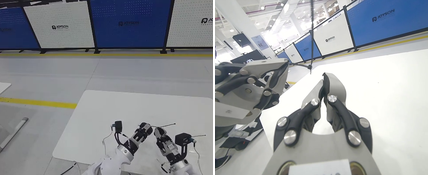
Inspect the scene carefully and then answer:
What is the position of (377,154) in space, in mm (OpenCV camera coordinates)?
(107, 127, 164)

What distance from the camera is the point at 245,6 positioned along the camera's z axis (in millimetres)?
4392

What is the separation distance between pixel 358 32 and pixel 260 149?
2884 mm

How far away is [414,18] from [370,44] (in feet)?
2.49

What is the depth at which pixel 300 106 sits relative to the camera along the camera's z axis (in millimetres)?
405

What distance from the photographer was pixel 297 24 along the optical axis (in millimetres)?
6021

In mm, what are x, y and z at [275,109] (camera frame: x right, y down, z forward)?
(-248, 121, 481)

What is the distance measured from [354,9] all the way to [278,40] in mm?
6267

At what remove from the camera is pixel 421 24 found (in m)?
1.23

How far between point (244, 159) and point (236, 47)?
208.33 inches

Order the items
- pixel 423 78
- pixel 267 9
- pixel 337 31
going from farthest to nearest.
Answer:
pixel 267 9 → pixel 337 31 → pixel 423 78

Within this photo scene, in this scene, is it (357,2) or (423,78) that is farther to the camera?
(357,2)

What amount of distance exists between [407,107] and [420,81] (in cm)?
10.3

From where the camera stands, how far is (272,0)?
15.125ft

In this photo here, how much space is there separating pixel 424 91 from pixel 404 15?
2.06 metres

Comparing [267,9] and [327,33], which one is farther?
[267,9]

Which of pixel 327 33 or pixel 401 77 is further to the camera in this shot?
pixel 327 33

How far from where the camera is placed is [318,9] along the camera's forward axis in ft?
18.27

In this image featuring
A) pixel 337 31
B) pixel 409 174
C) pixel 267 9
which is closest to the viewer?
pixel 409 174

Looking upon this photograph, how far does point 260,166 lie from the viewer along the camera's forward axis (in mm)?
1125

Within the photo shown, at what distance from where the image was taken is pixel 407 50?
1.20m

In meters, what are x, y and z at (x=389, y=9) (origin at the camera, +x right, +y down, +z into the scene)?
(1.244, -1.422, 1.329)

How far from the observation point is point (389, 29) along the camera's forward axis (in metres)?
1.51
